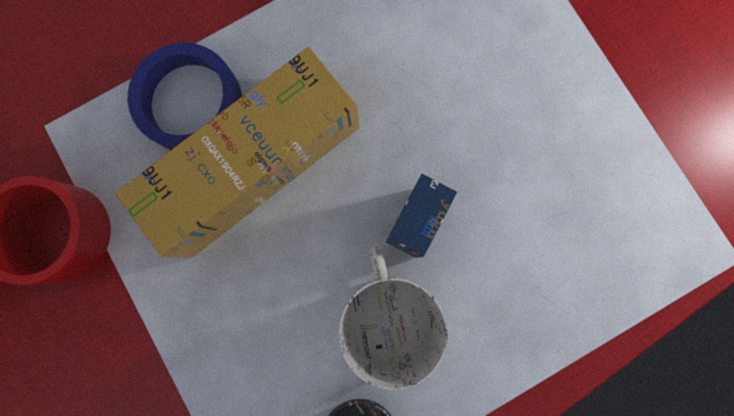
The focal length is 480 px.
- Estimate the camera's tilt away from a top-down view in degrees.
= 7
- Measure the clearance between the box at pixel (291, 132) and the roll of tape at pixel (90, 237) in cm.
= 4.2
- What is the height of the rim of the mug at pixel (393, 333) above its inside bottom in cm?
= 7.4
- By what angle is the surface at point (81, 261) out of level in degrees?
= 90
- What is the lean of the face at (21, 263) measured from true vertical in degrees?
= 0
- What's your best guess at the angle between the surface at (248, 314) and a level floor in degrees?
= 0
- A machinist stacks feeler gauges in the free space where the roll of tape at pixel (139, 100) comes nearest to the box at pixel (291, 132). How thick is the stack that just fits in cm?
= 0.6
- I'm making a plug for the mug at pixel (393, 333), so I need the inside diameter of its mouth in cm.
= 7.8
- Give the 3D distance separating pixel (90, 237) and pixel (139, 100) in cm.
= 12.9
